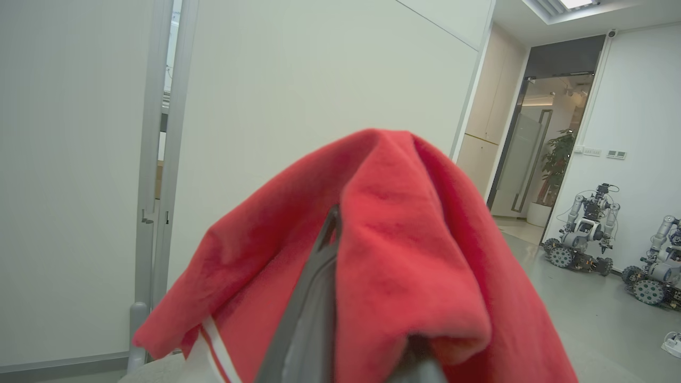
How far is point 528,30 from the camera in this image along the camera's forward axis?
3182mm

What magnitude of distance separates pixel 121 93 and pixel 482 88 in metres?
3.887

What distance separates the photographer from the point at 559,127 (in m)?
3.705

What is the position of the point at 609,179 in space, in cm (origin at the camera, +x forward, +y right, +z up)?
(270.1, 292.5, 11.4)

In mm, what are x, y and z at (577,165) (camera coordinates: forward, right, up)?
(3040, 2858, 292)

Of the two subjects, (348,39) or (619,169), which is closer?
(348,39)

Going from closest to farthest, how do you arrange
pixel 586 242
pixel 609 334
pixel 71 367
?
pixel 71 367
pixel 609 334
pixel 586 242

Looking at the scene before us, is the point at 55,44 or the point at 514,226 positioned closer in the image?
the point at 55,44

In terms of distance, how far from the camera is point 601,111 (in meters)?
2.852

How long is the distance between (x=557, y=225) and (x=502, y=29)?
2.612 metres

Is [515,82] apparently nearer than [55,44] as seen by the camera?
No

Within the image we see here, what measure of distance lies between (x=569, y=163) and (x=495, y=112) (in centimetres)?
114.2

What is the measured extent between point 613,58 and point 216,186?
4289 millimetres

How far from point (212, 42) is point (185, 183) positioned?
0.357 m

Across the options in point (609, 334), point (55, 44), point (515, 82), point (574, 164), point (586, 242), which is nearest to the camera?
point (55, 44)

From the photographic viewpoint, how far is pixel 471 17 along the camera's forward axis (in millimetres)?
985

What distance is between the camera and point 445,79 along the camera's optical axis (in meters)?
1.006

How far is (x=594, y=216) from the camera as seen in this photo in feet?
8.653

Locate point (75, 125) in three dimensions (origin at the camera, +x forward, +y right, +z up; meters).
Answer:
(0.543, -0.575, 0.140)

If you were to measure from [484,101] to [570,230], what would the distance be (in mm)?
1894

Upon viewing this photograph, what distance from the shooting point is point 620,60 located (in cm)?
272.3

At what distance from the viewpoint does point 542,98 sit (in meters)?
3.828

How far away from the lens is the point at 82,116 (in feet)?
1.789
